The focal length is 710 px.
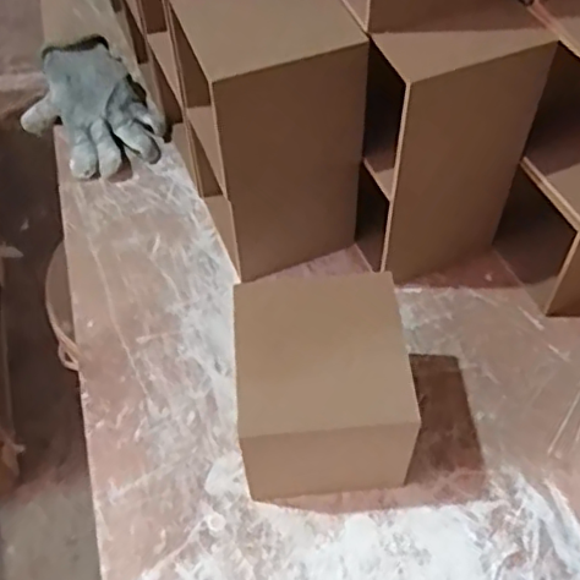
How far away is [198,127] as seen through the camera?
1.922 feet

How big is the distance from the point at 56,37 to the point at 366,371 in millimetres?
626

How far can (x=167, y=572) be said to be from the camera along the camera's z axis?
0.48 metres

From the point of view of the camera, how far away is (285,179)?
1.782ft

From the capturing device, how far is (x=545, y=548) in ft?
1.58

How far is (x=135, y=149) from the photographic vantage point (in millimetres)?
701

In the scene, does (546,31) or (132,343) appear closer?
(546,31)

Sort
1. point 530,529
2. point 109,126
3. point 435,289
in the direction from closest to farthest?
1. point 530,529
2. point 435,289
3. point 109,126

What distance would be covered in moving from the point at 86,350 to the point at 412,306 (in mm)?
271

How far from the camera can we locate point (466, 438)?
0.53m

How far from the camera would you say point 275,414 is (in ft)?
1.39

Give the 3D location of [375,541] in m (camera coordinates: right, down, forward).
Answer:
(0.058, 0.170, 0.488)

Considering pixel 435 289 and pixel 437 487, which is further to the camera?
pixel 435 289

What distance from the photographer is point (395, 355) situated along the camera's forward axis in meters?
0.44

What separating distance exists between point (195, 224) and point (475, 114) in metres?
0.28

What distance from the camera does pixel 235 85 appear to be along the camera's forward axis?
451mm

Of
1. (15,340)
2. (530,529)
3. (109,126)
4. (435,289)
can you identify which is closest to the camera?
(530,529)

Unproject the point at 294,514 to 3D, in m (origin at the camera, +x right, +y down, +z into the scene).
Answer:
(0.003, 0.157, 0.502)

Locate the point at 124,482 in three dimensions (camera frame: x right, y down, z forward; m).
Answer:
(-0.119, 0.138, 0.515)

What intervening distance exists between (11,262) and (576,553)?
1378mm

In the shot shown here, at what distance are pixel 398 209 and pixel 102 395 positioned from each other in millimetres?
268

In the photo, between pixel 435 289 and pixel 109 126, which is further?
pixel 109 126

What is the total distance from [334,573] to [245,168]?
11.31 inches
